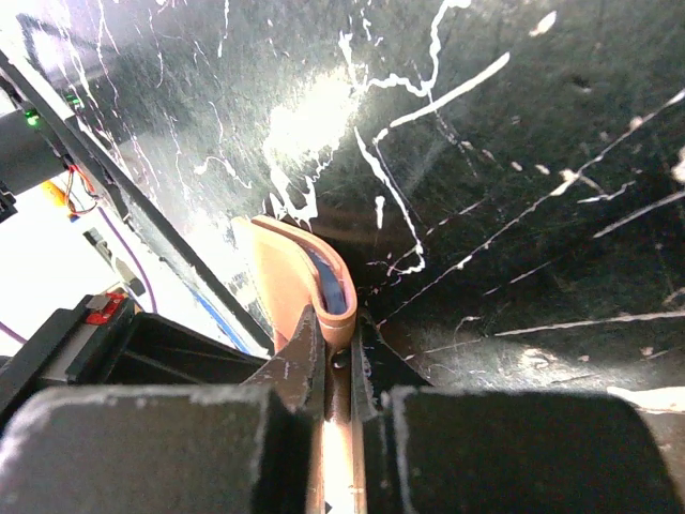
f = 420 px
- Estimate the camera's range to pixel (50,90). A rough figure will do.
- around 325 millimeters
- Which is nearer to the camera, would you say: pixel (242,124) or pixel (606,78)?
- pixel (606,78)
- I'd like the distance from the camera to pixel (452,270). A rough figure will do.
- around 98 millimeters
